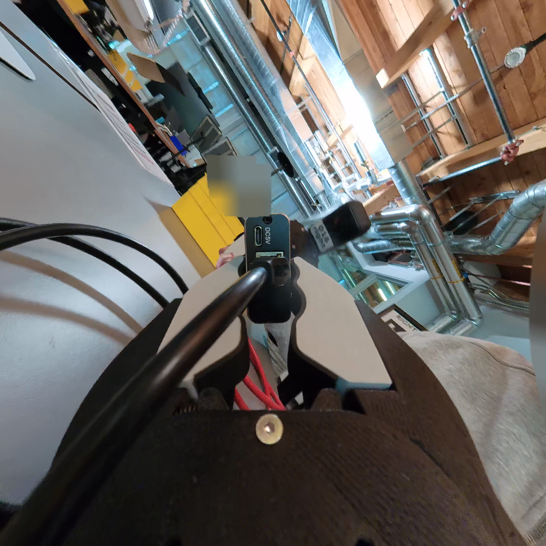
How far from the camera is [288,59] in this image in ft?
14.25

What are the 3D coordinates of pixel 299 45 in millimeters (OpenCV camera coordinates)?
(449, -3810, 3829)

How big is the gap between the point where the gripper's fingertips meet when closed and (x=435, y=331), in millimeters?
3563

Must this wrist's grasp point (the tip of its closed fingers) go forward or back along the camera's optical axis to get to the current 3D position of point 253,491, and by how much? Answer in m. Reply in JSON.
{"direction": "back", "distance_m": 0.103}

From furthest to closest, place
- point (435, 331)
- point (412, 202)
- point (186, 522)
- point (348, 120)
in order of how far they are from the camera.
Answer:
1. point (348, 120)
2. point (435, 331)
3. point (412, 202)
4. point (186, 522)

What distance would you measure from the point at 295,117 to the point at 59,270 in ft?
17.56

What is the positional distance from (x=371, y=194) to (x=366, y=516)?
15.148 feet

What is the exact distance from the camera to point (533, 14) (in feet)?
5.48

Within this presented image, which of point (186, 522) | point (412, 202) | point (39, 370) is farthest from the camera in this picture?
point (412, 202)

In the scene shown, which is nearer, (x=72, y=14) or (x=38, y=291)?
(x=38, y=291)

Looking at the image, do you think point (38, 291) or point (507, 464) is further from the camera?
point (507, 464)

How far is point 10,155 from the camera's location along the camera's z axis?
149 millimetres

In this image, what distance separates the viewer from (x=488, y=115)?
227.2cm

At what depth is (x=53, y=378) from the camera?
9.1cm

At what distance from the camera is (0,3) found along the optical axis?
327 mm

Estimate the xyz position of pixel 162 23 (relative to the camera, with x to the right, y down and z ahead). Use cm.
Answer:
(-13.7, -31.0, 28.5)

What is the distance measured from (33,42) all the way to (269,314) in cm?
57.5

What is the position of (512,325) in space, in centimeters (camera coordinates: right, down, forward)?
(268.7, 58.8, 256.6)

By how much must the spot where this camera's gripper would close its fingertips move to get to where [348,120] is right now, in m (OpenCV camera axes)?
(1.172, -2.370, 3.421)

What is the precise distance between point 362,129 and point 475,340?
2922 millimetres

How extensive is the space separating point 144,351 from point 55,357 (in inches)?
2.29

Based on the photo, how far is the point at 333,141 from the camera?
4207 millimetres

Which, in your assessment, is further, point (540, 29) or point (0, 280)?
point (540, 29)

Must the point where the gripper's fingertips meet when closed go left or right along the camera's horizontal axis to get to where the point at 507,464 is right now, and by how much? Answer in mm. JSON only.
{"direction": "right", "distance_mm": 244}

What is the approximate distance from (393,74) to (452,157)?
1132 millimetres

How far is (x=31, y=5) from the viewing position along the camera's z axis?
4.908 feet

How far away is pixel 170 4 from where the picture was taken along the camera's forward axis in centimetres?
27.9
